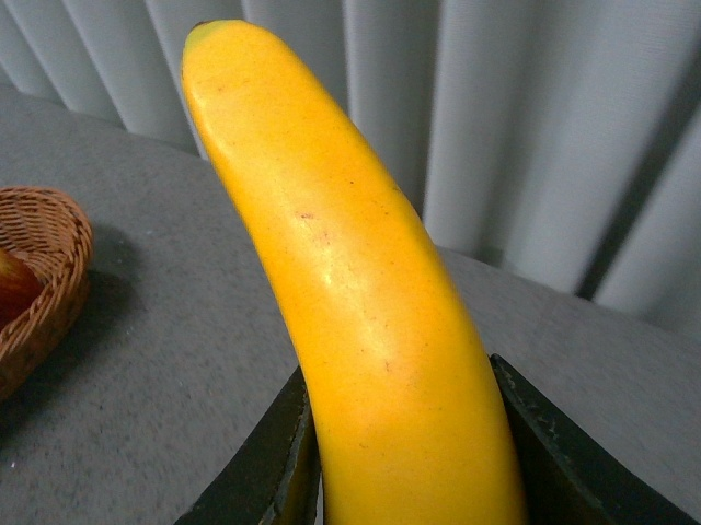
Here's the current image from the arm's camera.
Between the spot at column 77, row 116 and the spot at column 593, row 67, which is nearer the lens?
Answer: spot at column 593, row 67
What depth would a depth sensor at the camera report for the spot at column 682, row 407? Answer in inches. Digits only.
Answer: 12.3
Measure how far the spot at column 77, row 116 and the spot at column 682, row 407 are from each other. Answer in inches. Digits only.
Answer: 33.5
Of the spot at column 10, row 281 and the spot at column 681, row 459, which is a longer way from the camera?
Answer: spot at column 10, row 281
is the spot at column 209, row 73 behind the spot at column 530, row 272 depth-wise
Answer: No.
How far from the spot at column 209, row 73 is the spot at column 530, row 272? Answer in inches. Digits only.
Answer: 15.0
